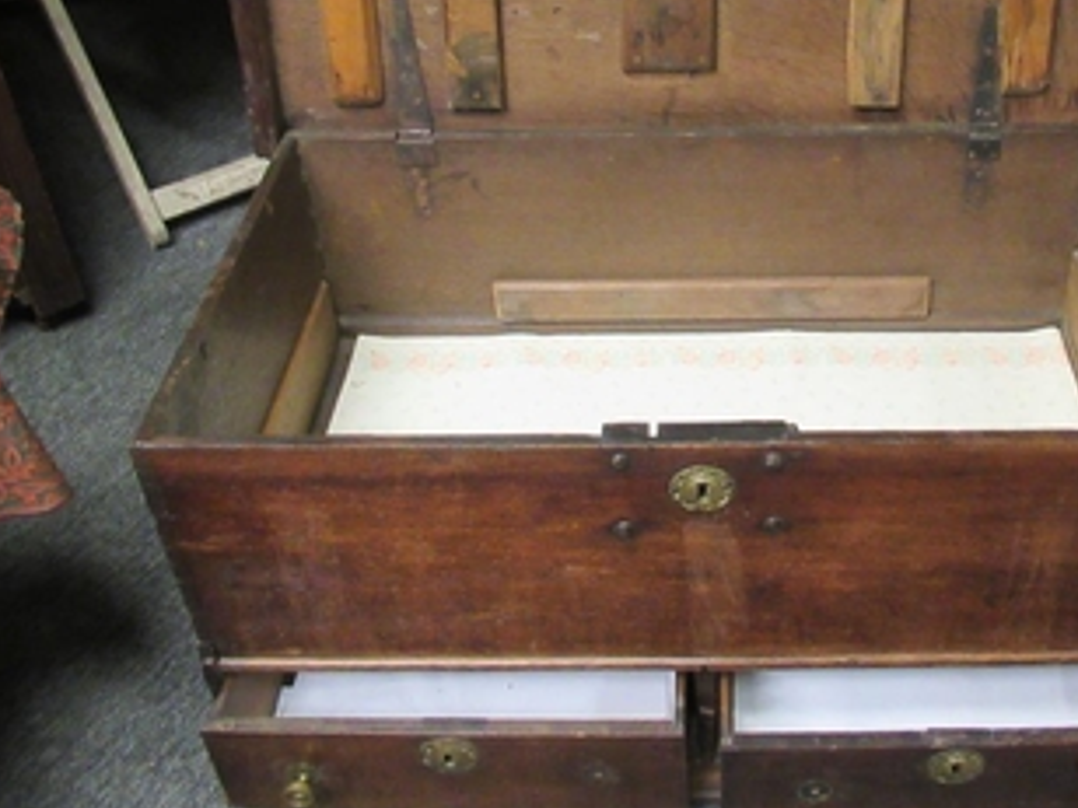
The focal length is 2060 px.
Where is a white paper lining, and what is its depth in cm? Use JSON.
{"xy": [708, 379], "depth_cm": 225.9}
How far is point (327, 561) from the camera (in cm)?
176.1
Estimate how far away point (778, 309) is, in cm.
230.8
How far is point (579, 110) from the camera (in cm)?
217.1
